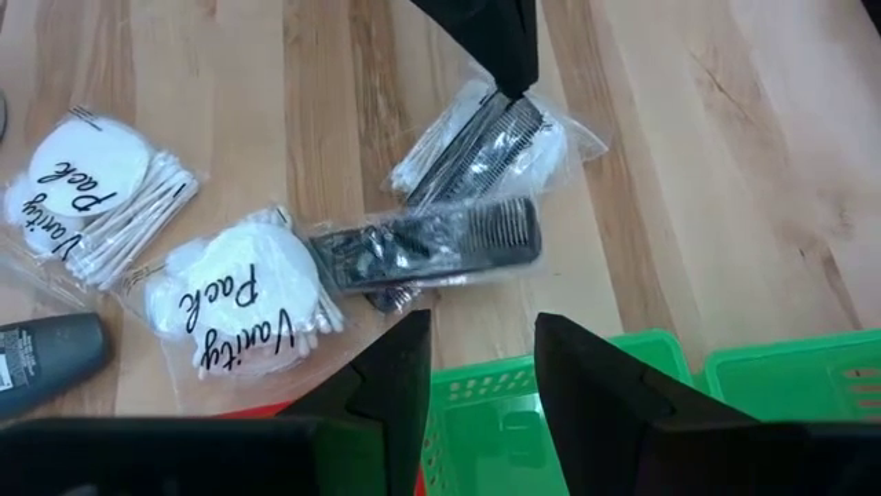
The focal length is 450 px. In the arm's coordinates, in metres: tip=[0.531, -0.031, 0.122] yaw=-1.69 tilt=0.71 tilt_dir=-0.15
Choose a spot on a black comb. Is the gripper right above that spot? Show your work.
Black comb: at (478, 239)
Going straight down, the gripper lands at: (464, 358)
Gap right in the image ≈ 0.008 m
Gap up in the image ≈ 0.057 m
Image right, in the arm's axes = (cos(yaw), sin(yaw)) = (cos(-1.69), sin(-1.69)) = (-0.119, -0.993)
Image up, in the arm's axes = (-sin(yaw), cos(yaw)) = (0.993, -0.119)
Move = gap right × image right + gap up × image up = 0.008 × (-0.119, -0.993) + 0.057 × (0.993, -0.119) = (0.056, -0.015) m
New position = tip + move = (0.531, -0.031) + (0.056, -0.015) = (0.587, -0.046) m
Length of the move = √(0.056² + (-0.015)²) = 0.058 m
Lined up (within 0.02 m)? 0.058 ≥ 0.02, so no
